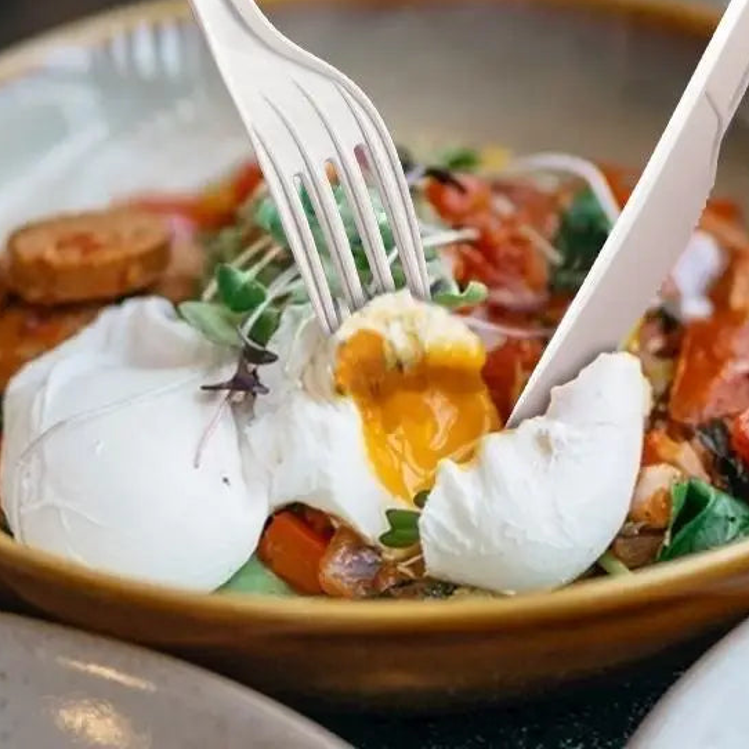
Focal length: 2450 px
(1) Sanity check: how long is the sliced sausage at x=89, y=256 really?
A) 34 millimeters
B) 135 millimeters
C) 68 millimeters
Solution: A
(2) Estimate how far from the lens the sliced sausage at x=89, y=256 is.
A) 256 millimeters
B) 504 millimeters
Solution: B
